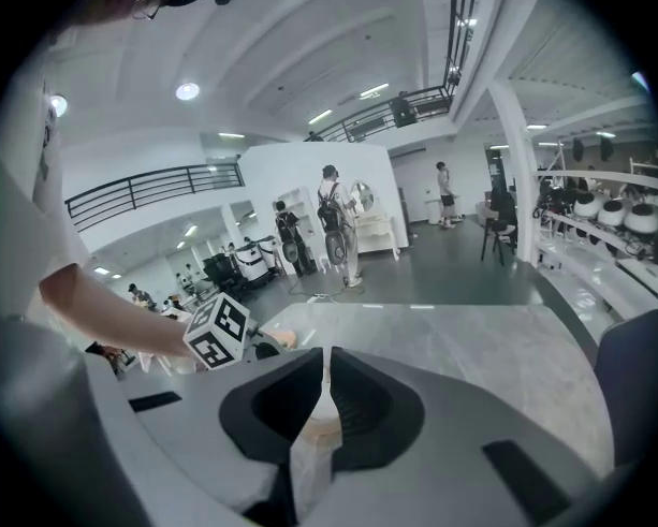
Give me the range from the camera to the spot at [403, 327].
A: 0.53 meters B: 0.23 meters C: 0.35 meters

A: 0.53 meters

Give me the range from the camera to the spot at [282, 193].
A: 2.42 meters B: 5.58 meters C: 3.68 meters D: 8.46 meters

C: 3.68 meters

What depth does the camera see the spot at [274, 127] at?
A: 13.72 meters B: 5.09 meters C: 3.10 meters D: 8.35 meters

B: 5.09 meters

